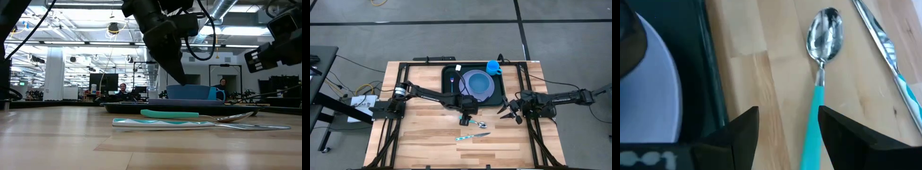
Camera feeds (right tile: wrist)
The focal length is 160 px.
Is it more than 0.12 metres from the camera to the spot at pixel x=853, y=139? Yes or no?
No

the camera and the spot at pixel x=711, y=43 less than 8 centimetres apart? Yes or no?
No

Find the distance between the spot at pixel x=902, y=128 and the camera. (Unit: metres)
0.151 metres

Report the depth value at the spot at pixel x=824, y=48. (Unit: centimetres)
15.6 centimetres

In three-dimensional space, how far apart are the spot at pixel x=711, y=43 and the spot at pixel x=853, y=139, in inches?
6.2 inches

